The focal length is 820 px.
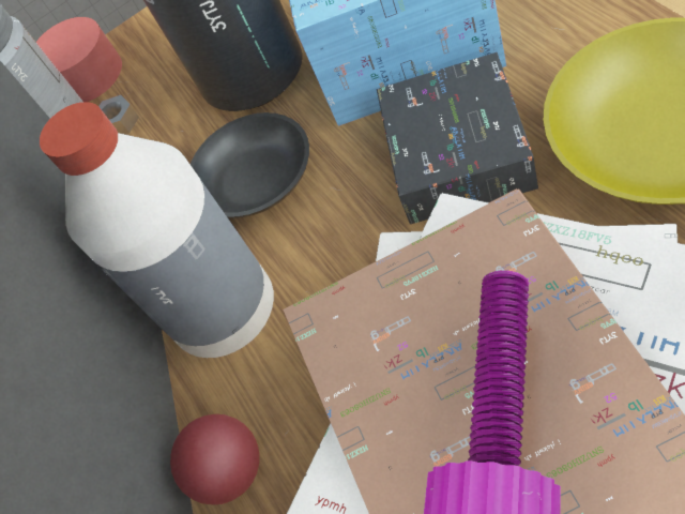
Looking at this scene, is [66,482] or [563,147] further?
[563,147]

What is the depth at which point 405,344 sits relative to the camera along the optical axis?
1.214 ft

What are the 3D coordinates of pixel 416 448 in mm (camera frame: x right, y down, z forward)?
(31, 80, 342)

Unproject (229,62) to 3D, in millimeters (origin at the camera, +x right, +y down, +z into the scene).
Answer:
(-71, -121, 514)

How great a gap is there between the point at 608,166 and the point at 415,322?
151 mm

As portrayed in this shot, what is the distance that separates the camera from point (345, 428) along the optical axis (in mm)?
356

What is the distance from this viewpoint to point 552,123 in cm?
44.5

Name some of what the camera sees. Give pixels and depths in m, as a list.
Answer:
- cylinder [82, 56]: 0.589 m
- box [455, 136]: 0.454 m
- bowl [253, 163]: 0.523 m
- nut [119, 114]: 0.573 m

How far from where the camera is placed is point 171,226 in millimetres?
372

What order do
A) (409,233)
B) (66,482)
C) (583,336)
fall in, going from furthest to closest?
1. (409,233)
2. (583,336)
3. (66,482)

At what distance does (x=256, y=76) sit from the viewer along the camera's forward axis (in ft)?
1.733

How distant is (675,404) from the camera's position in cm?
32.2

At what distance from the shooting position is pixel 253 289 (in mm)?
441

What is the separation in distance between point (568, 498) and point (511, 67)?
0.938ft

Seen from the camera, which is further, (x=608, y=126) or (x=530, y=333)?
(x=608, y=126)

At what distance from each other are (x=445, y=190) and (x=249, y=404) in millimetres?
155

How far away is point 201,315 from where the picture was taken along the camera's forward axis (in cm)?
42.1

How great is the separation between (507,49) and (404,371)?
0.819 feet
